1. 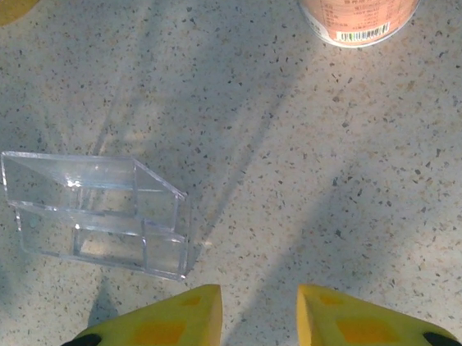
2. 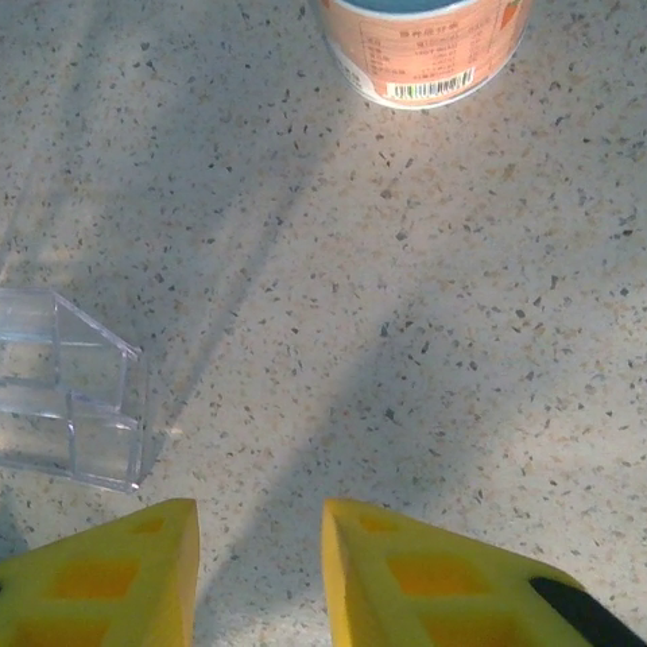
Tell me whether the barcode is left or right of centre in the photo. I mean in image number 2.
right
